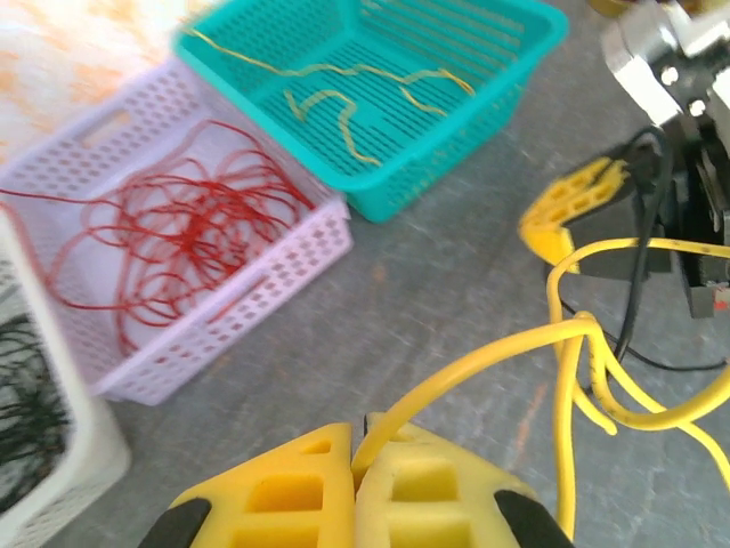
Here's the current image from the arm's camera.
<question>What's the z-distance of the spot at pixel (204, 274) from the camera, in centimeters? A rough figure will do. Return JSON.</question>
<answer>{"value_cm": 45}</answer>
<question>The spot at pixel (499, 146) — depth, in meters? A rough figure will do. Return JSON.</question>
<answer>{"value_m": 0.46}</answer>
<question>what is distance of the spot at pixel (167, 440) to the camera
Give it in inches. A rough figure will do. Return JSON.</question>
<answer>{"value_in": 15}</answer>
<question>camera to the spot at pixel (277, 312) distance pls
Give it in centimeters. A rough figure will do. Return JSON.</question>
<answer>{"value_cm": 42}</answer>
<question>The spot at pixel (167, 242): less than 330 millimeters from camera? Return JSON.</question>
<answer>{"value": false}</answer>
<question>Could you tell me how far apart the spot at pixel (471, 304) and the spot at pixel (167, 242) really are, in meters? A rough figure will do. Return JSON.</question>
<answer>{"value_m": 0.32}</answer>
